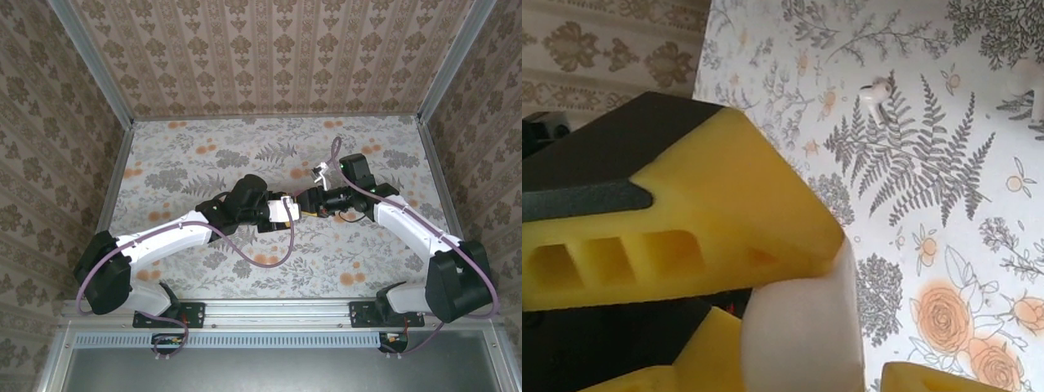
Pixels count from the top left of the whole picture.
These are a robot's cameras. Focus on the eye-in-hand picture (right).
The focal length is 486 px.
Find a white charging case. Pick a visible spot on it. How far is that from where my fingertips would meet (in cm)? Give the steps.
Where the fingertips would meet: pixel (780, 386), depth ~ 9.3 cm
White charging case: pixel (802, 376), depth ~ 8.2 cm
Forward = object depth - fingertip depth = 8.2 - 9.3 = -1.1 cm
Right of the fingertips ~ 0.4 cm
Down from the fingertips ~ -0.6 cm
Total distance = sqrt(forward**2 + right**2 + down**2) = sqrt((-1.1)**2 + 0.4**2 + (-0.6)**2) = 1.3 cm
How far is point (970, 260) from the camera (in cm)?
27.1
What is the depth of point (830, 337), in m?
0.08
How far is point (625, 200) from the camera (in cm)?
8.0
